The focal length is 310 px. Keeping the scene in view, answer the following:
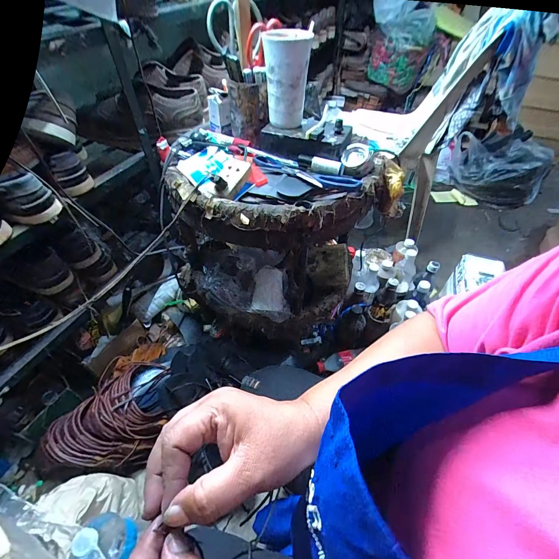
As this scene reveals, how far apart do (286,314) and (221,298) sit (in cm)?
13.8

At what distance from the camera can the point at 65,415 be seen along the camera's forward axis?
0.712 meters

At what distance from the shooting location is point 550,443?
0.521 feet

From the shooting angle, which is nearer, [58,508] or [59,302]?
[58,508]

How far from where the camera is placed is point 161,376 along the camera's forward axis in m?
0.809

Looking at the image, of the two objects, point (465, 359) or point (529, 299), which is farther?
point (529, 299)

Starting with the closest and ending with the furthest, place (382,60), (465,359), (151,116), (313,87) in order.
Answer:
(465,359) → (151,116) → (313,87) → (382,60)

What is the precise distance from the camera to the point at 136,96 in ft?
2.047

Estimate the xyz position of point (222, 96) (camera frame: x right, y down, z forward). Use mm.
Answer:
(-111, -356, 602)

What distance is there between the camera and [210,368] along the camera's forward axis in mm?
740

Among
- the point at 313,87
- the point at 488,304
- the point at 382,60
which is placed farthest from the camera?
the point at 382,60

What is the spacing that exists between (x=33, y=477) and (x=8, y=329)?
367 mm

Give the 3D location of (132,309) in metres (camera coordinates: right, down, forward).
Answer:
(-0.422, 0.085, 0.890)

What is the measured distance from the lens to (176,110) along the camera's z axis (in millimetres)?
672

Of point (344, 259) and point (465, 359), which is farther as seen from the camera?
point (344, 259)

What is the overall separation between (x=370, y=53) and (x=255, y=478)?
82.27 inches

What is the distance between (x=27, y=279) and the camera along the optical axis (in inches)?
23.74

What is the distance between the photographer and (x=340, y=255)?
2.384 ft

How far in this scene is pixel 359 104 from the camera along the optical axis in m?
1.822

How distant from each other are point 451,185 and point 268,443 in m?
1.660

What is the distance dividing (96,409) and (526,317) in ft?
2.610

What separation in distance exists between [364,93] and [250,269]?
157.4cm

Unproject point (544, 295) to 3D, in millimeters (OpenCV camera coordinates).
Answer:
(172, 10, 200)
